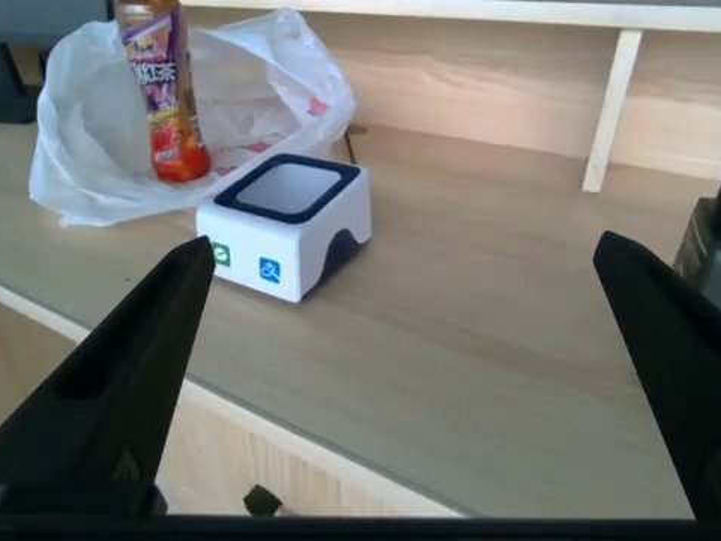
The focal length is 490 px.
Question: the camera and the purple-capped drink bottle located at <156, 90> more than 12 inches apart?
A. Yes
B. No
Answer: A.

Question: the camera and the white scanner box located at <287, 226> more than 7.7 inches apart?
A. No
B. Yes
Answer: B.

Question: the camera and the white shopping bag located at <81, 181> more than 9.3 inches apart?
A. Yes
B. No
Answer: A.

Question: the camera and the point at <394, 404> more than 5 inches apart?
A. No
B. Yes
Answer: B.

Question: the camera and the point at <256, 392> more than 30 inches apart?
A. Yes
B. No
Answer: B.

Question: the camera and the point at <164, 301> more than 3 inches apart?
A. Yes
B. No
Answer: A.

